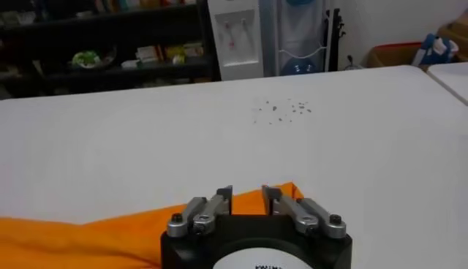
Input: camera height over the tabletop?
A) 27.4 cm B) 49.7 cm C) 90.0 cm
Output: A)
